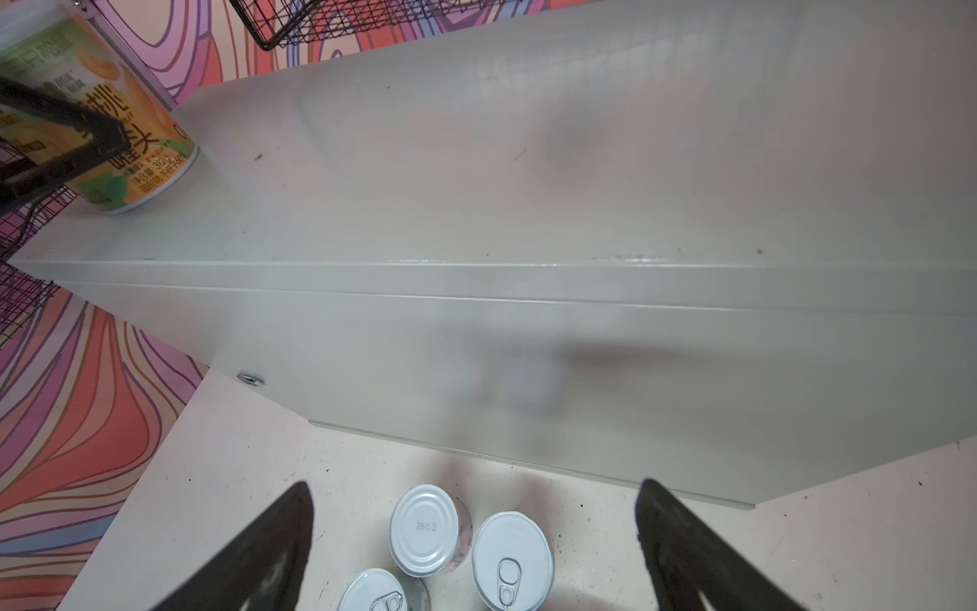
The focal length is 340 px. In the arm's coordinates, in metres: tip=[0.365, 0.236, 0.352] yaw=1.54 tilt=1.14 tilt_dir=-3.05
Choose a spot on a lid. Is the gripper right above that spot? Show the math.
Lid: pixel (510, 550)
Going straight down, the gripper lands at: (542, 558)
Error right in the image ≈ -0.028 m
Error up in the image ≈ 0.005 m
Image right, in the arm's axes = (cos(yaw), sin(yaw)) = (cos(1.54), sin(1.54)) = (0.031, 1.000)
Image up, in the arm's axes = (-sin(yaw), cos(yaw)) = (-1.000, 0.031)
Move = error right × image right + error up × image up = -0.028 × (0.031, 1.000) + 0.005 × (-1.000, 0.031) = (-0.006, -0.028) m
Goal = tip + move = (0.365, 0.236) + (-0.006, -0.028) = (0.359, 0.208) m
Distance to move = √((-0.006)² + (-0.028)²) = 0.029 m
Lined up (within 0.02 m)? 0.029 ≥ 0.02, so no
